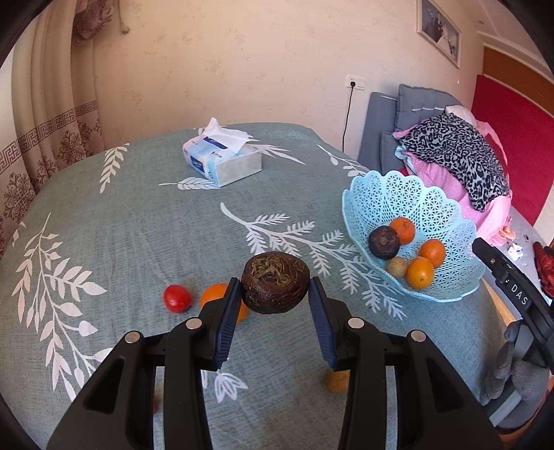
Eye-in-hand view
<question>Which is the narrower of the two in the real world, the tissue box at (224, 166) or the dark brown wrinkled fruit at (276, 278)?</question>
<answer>the dark brown wrinkled fruit</answer>
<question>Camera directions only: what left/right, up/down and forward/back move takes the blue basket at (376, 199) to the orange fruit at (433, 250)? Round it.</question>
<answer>right: 1 inch / down: 3 inches / back: 4 inches</answer>
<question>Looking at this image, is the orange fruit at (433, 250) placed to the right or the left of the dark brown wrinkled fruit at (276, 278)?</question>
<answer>right</answer>
